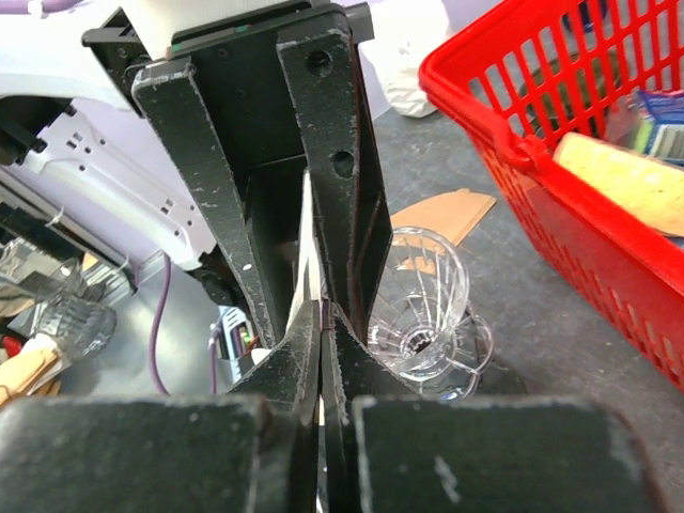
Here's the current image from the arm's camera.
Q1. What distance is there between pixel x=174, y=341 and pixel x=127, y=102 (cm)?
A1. 48.3

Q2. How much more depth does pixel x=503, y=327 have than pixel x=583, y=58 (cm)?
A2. 8.2

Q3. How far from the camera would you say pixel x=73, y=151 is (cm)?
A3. 42.0

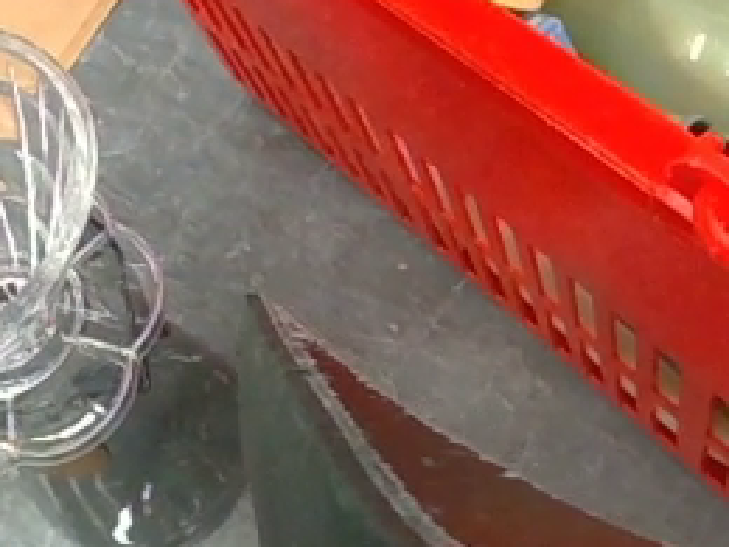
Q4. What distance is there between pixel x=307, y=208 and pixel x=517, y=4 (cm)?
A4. 14.8

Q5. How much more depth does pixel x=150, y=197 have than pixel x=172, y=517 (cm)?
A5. 7.5

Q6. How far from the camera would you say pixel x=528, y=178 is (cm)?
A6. 30.7

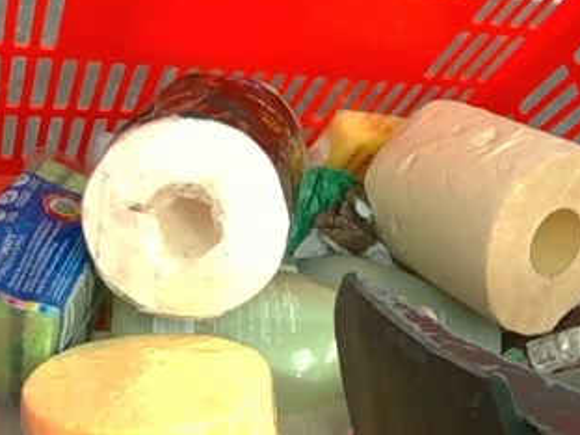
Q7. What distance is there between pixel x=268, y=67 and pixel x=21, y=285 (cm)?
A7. 22.1

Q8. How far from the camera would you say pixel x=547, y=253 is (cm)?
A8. 50.2

